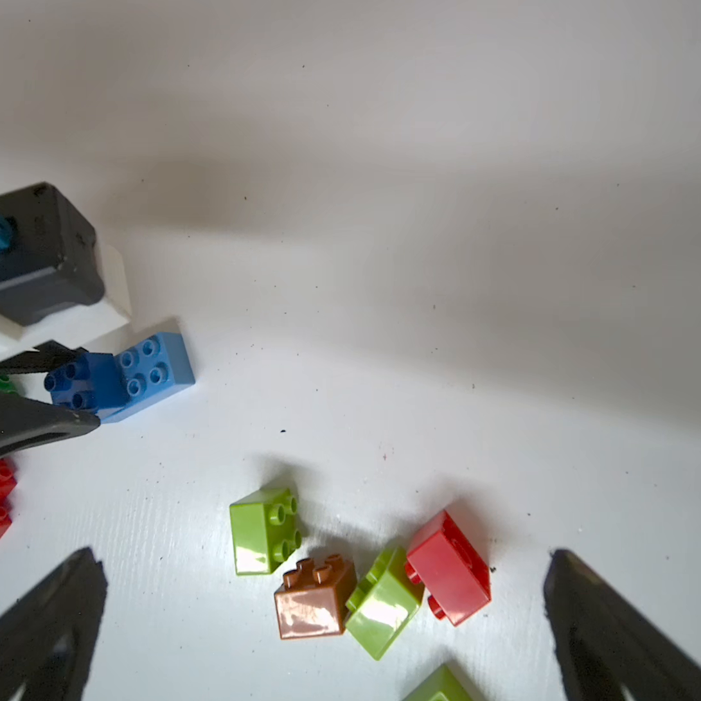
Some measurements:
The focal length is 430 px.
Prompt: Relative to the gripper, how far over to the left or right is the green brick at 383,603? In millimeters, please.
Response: 28 millimeters to the right

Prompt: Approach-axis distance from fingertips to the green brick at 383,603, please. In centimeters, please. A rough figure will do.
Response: 6 centimeters

